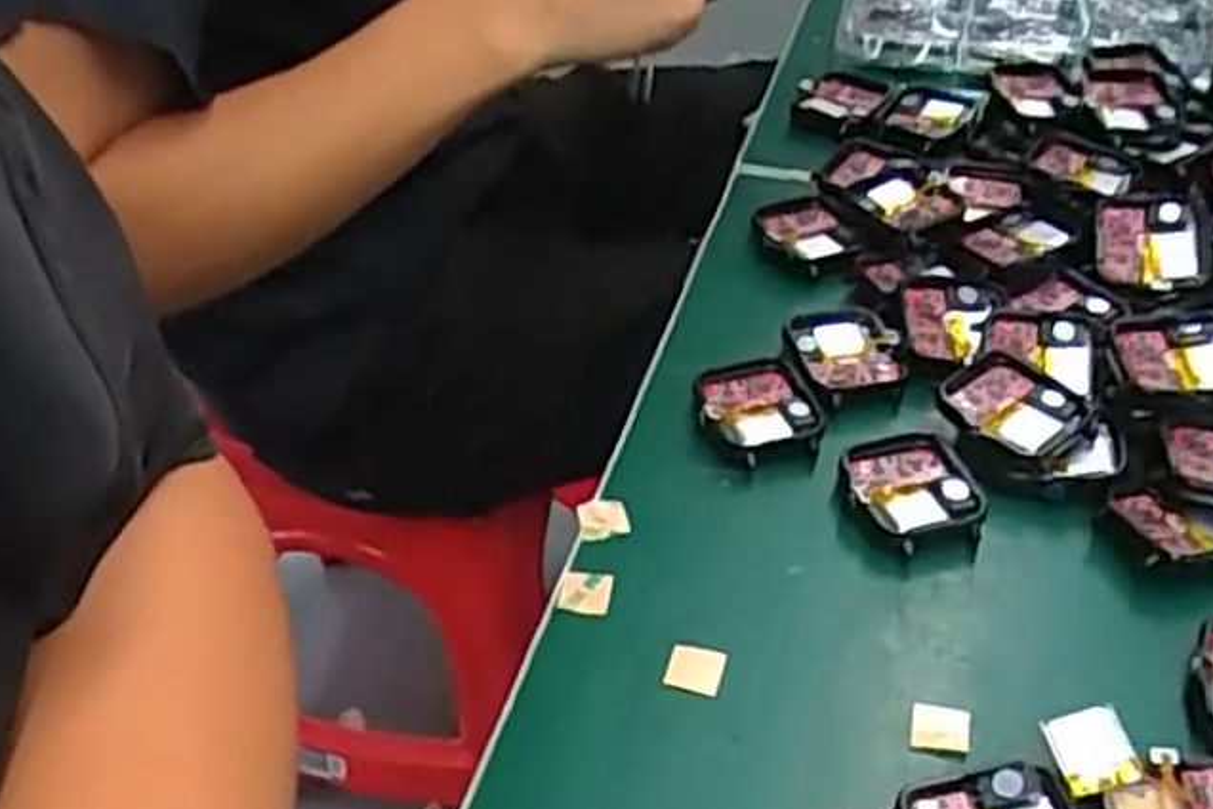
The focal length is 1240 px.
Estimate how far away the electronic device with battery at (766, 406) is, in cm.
42.6
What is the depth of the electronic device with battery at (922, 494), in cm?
39.8
